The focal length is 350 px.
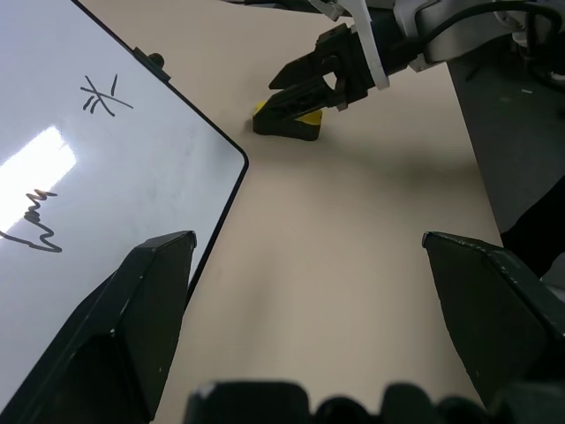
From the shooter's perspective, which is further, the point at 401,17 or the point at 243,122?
the point at 243,122

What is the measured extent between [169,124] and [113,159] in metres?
0.059

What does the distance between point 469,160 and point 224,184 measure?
244mm

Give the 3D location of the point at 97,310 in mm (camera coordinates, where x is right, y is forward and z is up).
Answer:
(-33, 61, -17)

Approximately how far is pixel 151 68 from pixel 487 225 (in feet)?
0.953

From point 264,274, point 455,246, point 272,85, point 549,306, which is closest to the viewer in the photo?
point 549,306

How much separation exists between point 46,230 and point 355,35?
0.817 feet

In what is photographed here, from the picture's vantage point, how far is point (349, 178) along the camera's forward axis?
1.024 feet

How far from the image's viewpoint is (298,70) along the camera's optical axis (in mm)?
318

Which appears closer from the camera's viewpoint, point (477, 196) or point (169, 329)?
point (169, 329)

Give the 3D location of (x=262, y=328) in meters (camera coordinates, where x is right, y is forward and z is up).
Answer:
(-0.012, 0.213, -0.070)

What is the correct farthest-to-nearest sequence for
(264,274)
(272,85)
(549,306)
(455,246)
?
(272,85) → (264,274) → (455,246) → (549,306)

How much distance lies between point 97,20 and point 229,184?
0.470 ft

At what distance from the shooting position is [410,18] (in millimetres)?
258

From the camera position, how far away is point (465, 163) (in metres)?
0.343

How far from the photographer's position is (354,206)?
29.0 centimetres

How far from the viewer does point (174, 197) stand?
0.799ft

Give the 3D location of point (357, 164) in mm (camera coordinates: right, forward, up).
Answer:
(69, 324, 46)

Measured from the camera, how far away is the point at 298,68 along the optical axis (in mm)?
317

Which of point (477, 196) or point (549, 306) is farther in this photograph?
point (477, 196)

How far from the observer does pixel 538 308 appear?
0.200ft

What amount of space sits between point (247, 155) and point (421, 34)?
173 mm

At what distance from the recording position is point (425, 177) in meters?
0.321
